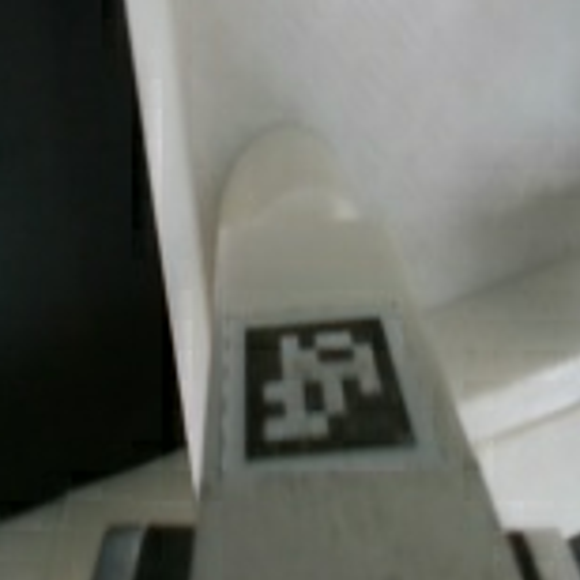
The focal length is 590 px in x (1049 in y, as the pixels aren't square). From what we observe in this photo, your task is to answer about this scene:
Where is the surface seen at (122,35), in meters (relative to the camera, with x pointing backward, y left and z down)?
(-0.128, 0.036, -0.031)

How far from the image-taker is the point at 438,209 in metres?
0.150

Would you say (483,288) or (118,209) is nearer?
(118,209)

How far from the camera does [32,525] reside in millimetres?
146

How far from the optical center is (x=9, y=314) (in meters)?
0.137

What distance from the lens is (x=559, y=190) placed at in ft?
0.508

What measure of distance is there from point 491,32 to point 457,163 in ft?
0.063

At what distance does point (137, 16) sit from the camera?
10.2 centimetres

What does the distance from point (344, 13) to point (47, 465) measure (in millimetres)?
94

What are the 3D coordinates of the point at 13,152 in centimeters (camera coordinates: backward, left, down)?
(-12.9, 6.0, -1.7)

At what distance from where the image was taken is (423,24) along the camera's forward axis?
5.46 inches

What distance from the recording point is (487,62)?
0.144 meters

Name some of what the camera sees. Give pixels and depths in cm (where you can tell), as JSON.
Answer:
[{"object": "leg", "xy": [333, 291]}, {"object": "panel", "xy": [465, 65], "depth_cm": 14.3}]

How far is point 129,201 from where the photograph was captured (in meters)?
0.136

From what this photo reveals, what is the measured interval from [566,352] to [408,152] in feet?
0.145

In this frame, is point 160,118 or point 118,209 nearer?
point 160,118

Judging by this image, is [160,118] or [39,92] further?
[39,92]
